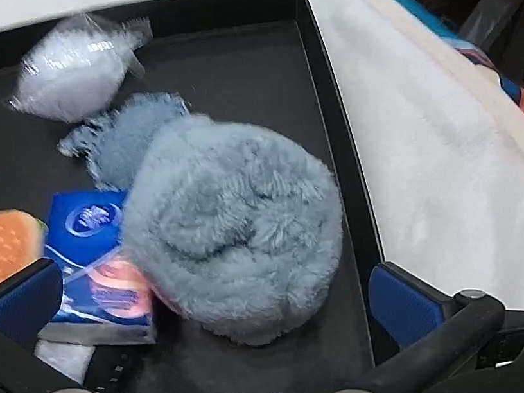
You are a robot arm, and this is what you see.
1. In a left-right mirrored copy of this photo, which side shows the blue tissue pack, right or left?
Right.
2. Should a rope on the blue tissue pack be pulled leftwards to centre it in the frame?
No.
